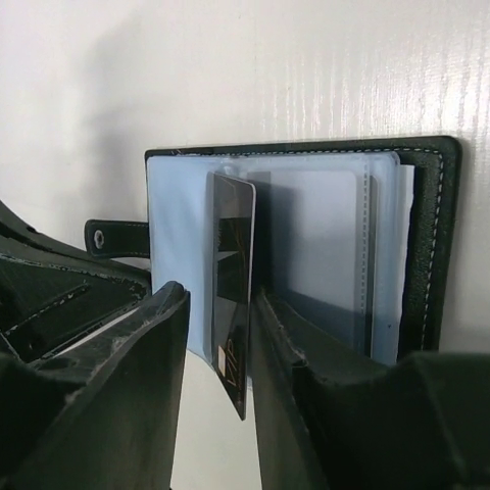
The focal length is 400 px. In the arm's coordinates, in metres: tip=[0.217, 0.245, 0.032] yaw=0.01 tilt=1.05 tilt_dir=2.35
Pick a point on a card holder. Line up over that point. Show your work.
Card holder: at (434, 155)
Spot straight below the gripper: (218, 299)
Offset right in the image: about 0.065 m
Offset up in the image: about 0.051 m
Image right, in the arm's axes = (cos(yaw), sin(yaw)) = (cos(0.01), sin(0.01)) = (1.000, 0.010)
Image up, in the arm's axes = (-sin(yaw), cos(yaw)) = (-0.010, 1.000)
Move = offset right * image right + offset up * image up = 0.065 * (1.000, 0.010) + 0.051 * (-0.010, 1.000) = (0.064, 0.052) m
Target = tip + move = (0.217, 0.245) + (0.064, 0.052) = (0.281, 0.297) m
Distance to move = sqrt(0.064^2 + 0.052^2) = 0.082 m
Lined up already (within 0.02 m)? 0.082 >= 0.02, so no
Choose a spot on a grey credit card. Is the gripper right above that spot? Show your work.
Grey credit card: at (234, 194)
Spot straight below the gripper: (218, 299)
Offset right in the image: about 0.008 m
Offset up in the image: about 0.039 m
Image right, in the arm's axes = (cos(yaw), sin(yaw)) = (cos(0.01), sin(0.01)) = (1.000, 0.010)
Image up, in the arm's axes = (-sin(yaw), cos(yaw)) = (-0.010, 1.000)
Move = offset right * image right + offset up * image up = 0.008 * (1.000, 0.010) + 0.039 * (-0.010, 1.000) = (0.008, 0.039) m
Target = tip + move = (0.217, 0.245) + (0.008, 0.039) = (0.225, 0.284) m
Distance to move = sqrt(0.008^2 + 0.039^2) = 0.040 m
Lined up (within 0.02 m)? 0.040 >= 0.02, so no
